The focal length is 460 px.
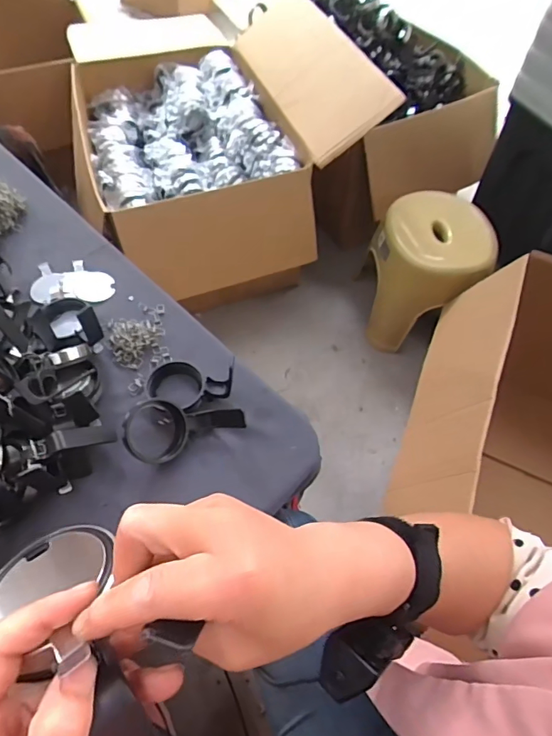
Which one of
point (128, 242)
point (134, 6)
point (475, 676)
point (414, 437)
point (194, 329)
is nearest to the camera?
point (475, 676)

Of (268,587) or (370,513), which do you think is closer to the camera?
(268,587)

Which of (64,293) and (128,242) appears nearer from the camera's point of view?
(64,293)

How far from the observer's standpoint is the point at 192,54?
1.19m

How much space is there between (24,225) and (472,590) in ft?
2.43

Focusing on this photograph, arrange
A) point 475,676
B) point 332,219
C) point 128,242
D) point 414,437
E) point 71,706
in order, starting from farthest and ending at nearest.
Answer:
point 332,219 → point 128,242 → point 414,437 → point 475,676 → point 71,706

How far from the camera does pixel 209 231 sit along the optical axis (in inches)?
39.44

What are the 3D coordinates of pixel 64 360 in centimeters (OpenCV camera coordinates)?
(-24.5, -0.8, 53.1)

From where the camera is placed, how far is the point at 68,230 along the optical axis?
685 mm

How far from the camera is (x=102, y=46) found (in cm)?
114.5

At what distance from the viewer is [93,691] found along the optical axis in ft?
0.60

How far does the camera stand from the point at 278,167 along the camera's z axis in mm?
981

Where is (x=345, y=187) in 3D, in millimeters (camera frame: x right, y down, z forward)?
(161, -417, 1052)

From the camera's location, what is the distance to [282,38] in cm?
109.5

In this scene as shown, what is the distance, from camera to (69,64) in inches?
43.44

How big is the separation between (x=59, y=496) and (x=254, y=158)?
0.82m

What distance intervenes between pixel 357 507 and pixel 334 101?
840 millimetres

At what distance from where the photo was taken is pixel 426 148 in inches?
39.79

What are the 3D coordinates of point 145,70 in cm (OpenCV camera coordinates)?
(-33.5, -76.6, 117.5)

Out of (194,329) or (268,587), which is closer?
(268,587)

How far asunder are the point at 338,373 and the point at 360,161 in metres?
0.47

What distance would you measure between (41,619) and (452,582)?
260 mm

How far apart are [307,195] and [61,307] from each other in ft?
1.82
